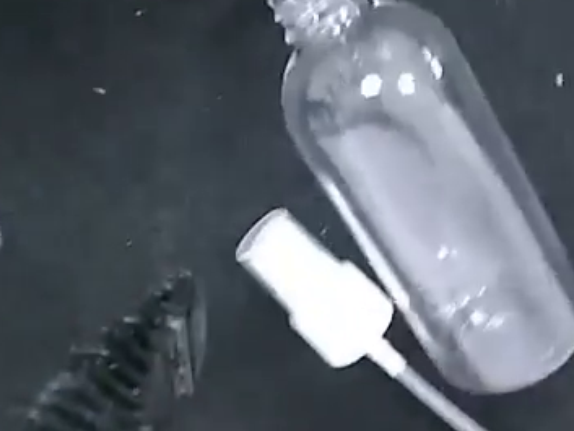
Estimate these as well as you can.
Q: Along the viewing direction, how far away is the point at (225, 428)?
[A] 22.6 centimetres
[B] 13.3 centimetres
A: [A] 22.6 centimetres
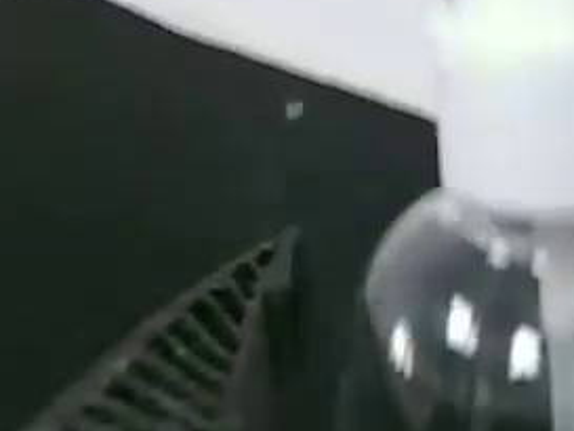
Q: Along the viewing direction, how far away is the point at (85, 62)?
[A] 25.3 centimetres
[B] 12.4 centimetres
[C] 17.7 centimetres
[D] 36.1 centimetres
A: [D] 36.1 centimetres
